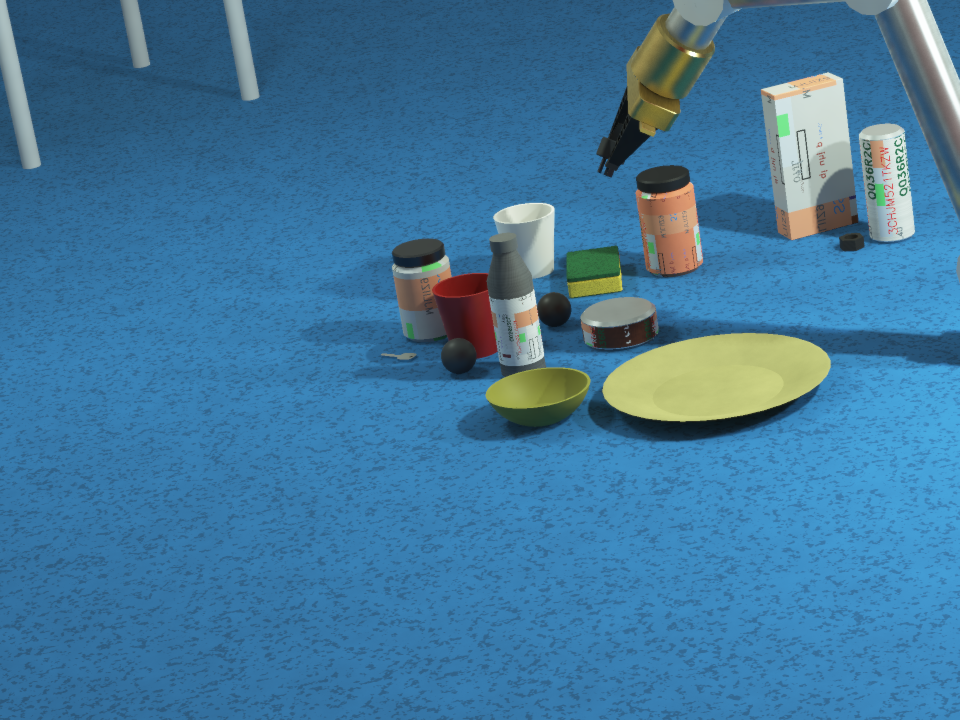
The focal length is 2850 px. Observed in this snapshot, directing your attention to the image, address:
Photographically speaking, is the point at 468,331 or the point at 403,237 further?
the point at 403,237

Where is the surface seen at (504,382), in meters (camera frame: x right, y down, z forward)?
(0.026, 0.024, 3.047)

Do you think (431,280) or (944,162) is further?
(431,280)

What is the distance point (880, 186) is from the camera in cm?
333.7

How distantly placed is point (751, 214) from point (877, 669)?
1.243 meters

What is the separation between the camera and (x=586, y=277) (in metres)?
3.344

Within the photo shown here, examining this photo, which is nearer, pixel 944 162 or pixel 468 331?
pixel 944 162

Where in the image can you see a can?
[886,183]

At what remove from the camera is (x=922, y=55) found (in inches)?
114.61

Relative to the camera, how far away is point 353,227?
3.745 meters

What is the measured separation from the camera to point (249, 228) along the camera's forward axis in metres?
3.811

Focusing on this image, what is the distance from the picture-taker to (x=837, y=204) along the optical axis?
3435 millimetres

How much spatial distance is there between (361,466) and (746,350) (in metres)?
0.442

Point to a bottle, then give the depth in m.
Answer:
[513, 308], 3.108 m

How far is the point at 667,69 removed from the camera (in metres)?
3.143

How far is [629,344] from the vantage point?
3.164m

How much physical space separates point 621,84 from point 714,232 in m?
0.742

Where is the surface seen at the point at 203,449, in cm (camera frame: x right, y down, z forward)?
(-29.9, 9.7, 308.4)

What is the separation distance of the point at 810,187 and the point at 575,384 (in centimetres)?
53.4
